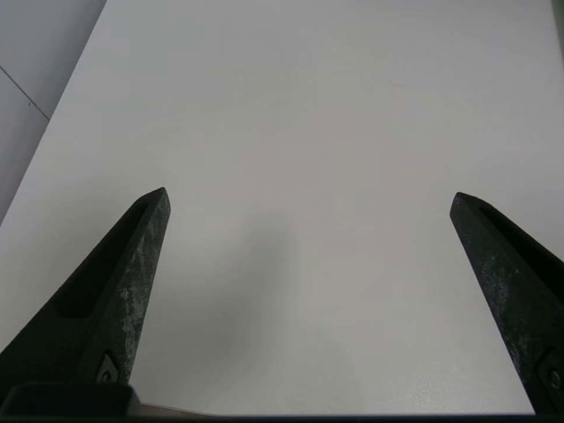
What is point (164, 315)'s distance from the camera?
23.7 cm

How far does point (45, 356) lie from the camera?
65 millimetres

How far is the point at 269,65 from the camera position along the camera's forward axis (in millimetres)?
319

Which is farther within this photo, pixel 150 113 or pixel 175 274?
pixel 150 113

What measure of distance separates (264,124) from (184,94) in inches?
2.83

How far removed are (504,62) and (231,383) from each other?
0.331 meters

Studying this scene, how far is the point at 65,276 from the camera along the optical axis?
24.7cm

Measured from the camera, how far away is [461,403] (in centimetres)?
21.7

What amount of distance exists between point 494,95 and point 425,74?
57mm

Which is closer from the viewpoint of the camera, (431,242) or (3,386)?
(3,386)

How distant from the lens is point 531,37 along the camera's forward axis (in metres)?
0.332

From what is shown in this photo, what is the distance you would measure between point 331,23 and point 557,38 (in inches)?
7.86

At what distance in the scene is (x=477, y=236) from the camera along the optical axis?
0.108 meters

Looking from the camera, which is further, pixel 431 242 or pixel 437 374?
pixel 431 242

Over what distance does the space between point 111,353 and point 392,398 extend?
0.190 m

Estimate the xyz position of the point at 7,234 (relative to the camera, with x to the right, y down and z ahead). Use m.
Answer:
(-0.190, 0.016, 0.258)

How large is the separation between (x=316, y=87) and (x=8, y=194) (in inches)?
9.90

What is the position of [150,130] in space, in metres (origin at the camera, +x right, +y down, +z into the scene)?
(-0.102, -0.063, 0.293)

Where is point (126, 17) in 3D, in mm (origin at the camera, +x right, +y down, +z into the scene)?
(-142, -177, 343)

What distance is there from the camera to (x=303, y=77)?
31.4 cm

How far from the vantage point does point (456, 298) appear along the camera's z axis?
0.241 meters

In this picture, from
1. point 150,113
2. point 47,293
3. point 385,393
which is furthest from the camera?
point 150,113

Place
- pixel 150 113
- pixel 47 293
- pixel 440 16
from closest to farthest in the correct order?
pixel 47 293, pixel 150 113, pixel 440 16
